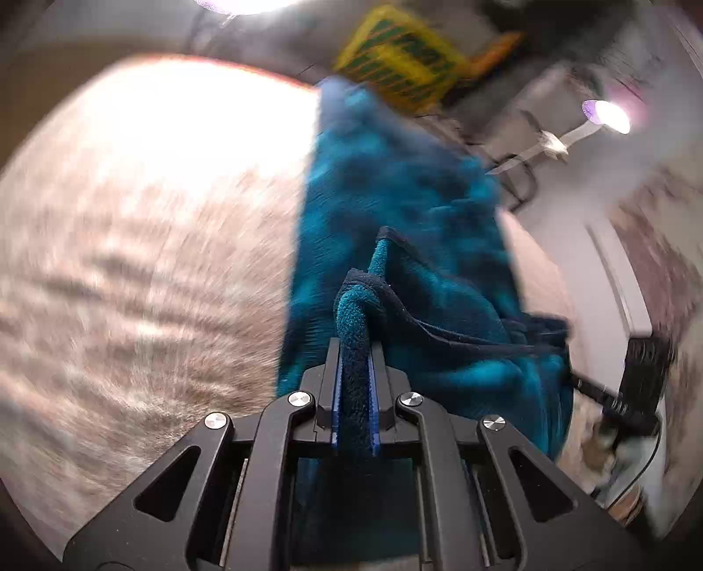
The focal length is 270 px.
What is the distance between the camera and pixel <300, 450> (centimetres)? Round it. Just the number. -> 7
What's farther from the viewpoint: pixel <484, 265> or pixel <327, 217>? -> pixel <484, 265>
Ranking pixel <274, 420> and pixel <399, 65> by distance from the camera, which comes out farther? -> pixel <399, 65>
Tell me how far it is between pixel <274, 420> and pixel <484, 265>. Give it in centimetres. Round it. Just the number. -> 24
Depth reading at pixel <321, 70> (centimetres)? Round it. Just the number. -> 66
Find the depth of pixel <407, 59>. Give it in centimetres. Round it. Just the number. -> 59
